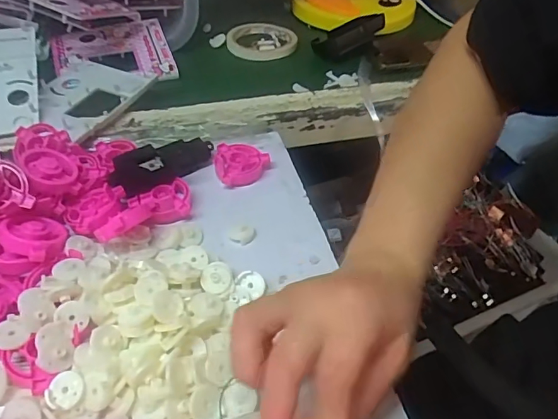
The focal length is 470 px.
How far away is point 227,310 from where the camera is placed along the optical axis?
344 millimetres

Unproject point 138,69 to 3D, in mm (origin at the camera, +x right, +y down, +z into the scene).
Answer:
(-175, -175, 580)

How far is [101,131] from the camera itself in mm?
484

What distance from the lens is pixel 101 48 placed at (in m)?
0.595

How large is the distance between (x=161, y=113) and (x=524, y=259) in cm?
58.6

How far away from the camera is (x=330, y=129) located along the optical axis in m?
0.551

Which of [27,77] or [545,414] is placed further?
[27,77]

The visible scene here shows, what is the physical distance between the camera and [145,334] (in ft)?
1.043

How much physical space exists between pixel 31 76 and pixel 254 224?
30.2 cm

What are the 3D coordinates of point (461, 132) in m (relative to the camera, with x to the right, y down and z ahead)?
(0.139, -0.058, 0.359)

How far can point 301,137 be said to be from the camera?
54.7cm

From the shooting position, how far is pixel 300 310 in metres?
0.255

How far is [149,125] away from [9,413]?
1.007ft

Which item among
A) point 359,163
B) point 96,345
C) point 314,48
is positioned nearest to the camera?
point 96,345

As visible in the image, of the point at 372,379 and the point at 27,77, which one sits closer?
the point at 372,379

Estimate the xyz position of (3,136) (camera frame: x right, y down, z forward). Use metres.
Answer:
(-0.279, -0.074, 0.469)

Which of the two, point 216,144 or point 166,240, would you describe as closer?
point 166,240

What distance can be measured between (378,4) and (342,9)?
0.058m

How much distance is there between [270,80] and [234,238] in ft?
1.043

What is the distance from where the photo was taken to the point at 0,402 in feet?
0.985

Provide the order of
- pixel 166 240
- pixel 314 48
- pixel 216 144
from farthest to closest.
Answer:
pixel 314 48, pixel 216 144, pixel 166 240

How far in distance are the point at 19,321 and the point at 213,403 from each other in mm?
145

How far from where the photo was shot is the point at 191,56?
0.648 meters
